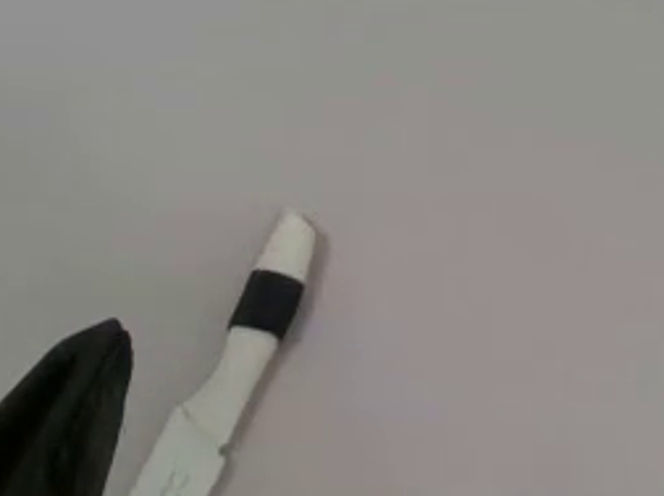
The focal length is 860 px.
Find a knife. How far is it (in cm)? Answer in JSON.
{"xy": [192, 455], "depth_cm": 32.1}
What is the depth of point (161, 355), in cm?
33.6
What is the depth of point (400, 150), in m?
0.361
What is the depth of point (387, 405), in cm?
32.9
